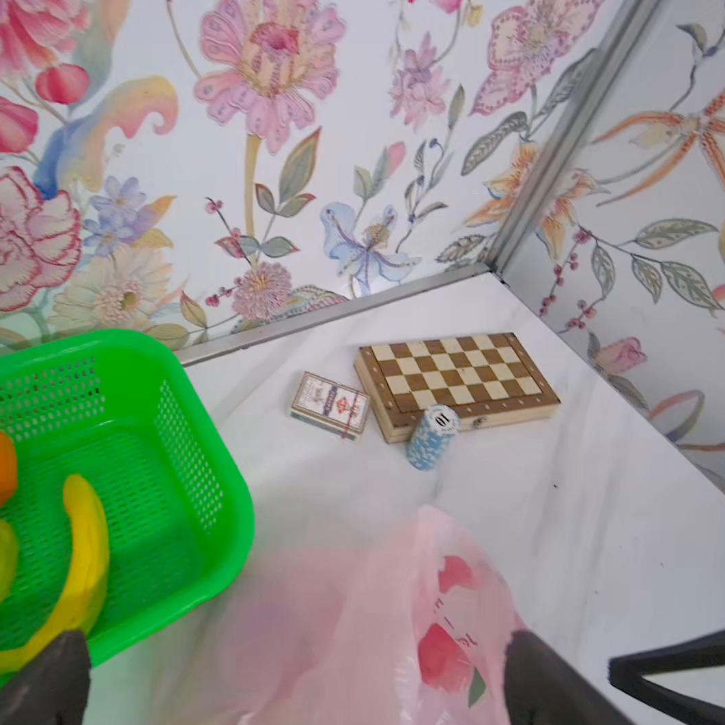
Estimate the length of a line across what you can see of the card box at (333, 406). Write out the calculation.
Actual size ≈ 8.8 cm
Edges: (296, 393), (366, 419)
Size in pixels = √((366 - 296)² + (419 - 393)²) = 75 px
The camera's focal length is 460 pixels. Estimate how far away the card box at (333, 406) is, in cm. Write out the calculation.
Distance from the camera = focal length · actual size / size in pixels = 460 · 8.8 / 75 = 54.0 cm
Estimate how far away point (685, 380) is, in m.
0.649
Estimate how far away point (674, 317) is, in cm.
63.8
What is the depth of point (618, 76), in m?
0.613
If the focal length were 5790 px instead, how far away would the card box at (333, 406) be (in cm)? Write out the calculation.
Distance from the camera = focal length · actual size / size in pixels = 5790 · 8.8 / 75 = 679.4 cm
